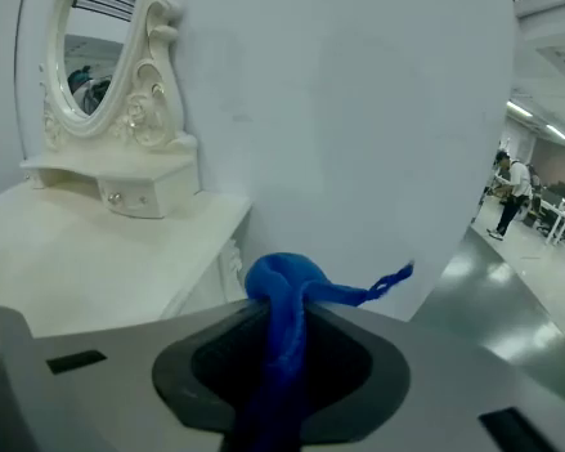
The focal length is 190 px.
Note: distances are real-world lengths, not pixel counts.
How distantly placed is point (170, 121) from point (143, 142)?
0.097 m

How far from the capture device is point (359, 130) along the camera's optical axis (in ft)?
1.040

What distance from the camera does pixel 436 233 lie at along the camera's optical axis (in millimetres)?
390

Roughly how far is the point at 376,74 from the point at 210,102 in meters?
0.326

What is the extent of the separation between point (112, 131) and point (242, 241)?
44.7 cm

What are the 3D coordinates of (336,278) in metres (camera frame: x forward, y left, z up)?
(0.514, -0.145, -0.145)

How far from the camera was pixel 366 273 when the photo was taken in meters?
0.490

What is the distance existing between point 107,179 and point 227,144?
24.7cm

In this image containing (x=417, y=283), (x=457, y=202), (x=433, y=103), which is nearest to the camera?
(x=433, y=103)

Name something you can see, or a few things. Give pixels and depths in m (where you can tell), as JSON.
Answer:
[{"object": "tabletop", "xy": [89, 246]}, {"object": "cloth", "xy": [287, 303], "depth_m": 0.102}]

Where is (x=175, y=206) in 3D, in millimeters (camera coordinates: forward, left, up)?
(365, 217, 36)

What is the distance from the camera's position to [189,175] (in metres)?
0.389

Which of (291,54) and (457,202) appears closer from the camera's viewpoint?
(291,54)

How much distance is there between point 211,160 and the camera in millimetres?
404

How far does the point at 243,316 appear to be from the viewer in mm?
86

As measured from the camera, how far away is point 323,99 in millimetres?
300

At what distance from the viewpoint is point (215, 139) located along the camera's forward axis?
0.378m

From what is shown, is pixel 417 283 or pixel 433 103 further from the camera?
pixel 417 283
